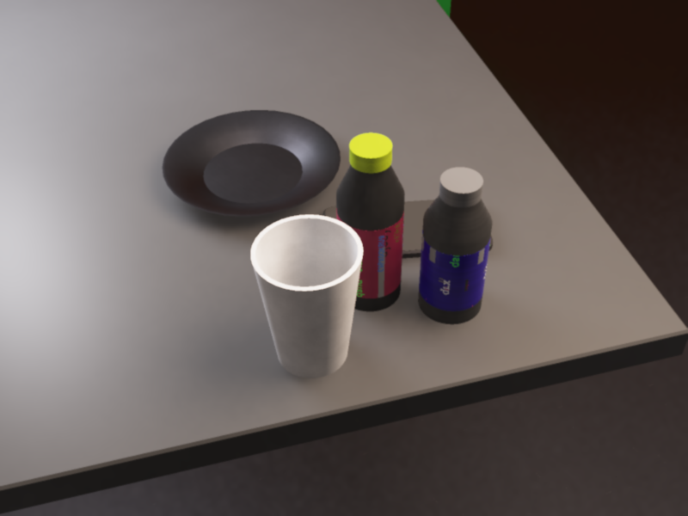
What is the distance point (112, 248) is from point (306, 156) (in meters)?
0.202

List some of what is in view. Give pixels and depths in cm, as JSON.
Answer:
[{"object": "plate", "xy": [251, 162], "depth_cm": 82.4}, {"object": "bottle", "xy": [455, 248], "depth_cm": 62.0}]

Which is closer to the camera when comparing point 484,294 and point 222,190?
point 484,294

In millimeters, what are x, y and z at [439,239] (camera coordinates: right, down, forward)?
(69, -13, 620)

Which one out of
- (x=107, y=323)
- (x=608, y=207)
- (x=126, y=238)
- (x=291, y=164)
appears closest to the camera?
(x=107, y=323)

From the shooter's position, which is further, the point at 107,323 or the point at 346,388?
the point at 107,323

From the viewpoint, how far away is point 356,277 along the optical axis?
582 millimetres

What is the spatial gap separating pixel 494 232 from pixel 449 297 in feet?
0.402

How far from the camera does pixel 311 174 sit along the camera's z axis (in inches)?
31.58

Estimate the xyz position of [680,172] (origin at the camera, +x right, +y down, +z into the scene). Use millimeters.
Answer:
(804, -204, 2072)

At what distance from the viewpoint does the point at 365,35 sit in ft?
3.313

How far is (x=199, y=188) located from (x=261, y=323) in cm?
17.4

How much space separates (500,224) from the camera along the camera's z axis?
760 millimetres

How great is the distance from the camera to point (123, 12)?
1.060 metres

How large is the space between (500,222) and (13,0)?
0.703 meters

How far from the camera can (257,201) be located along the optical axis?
781mm

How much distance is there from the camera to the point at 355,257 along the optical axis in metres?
0.598

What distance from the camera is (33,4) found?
1078 mm
